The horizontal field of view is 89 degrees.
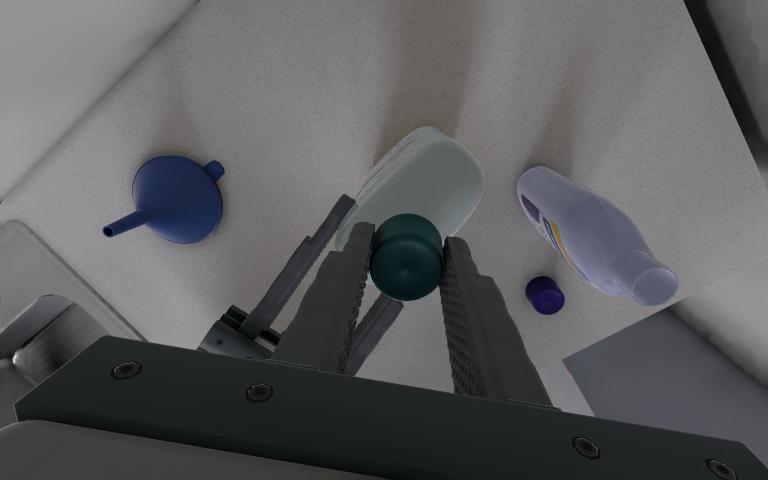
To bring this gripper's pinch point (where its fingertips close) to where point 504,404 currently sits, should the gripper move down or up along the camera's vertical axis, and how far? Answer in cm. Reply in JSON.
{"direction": "down", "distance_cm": 2.6}

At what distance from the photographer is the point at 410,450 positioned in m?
0.063

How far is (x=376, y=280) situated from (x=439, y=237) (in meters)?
0.042

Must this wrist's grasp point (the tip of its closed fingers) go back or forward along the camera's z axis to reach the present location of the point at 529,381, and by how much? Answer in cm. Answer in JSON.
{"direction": "back", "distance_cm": 10.7}

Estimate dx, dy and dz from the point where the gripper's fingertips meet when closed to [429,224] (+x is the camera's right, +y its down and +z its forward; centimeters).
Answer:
(1.1, -1.4, -0.6)

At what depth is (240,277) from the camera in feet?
1.746

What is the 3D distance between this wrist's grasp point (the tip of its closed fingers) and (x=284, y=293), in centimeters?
12.5

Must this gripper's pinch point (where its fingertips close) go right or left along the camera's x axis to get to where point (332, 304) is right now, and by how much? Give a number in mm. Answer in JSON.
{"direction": "left", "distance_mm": 28}

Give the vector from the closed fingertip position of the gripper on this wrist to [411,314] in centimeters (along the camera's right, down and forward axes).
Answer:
(2.5, 9.6, 32.6)

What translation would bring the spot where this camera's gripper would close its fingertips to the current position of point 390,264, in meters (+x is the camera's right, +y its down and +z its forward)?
(-0.009, 0.006, -0.023)

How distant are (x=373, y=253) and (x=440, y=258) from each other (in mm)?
32

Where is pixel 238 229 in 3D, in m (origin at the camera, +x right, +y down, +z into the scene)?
(-0.190, -0.014, 0.508)

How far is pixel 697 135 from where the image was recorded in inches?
17.00

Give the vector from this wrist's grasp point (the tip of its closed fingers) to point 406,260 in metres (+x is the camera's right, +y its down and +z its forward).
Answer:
(-0.002, 0.004, -0.024)

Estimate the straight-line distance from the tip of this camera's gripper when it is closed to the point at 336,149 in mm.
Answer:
288

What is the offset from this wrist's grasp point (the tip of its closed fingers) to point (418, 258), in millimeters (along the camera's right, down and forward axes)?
(4, 3, -25)

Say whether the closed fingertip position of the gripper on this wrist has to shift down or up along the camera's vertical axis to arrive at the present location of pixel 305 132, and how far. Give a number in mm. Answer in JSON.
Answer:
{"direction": "up", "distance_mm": 132}

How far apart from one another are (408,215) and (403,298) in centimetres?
4.4

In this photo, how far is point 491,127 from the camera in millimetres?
444

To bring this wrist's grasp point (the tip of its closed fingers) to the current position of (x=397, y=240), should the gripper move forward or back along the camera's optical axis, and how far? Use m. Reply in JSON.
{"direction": "back", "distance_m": 0.028}
